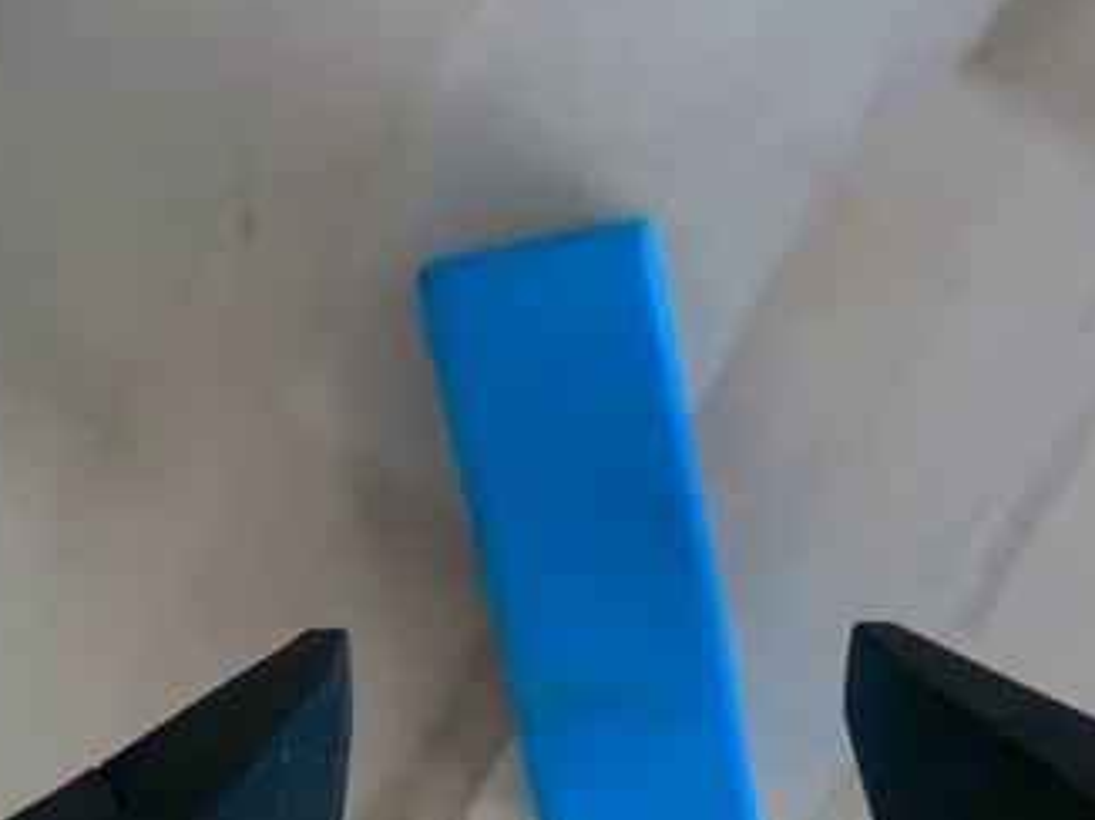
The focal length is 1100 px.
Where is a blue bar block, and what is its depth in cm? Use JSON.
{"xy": [549, 331], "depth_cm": 11.0}
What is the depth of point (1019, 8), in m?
0.119
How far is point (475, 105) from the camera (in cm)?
11.9
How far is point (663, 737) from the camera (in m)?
0.121
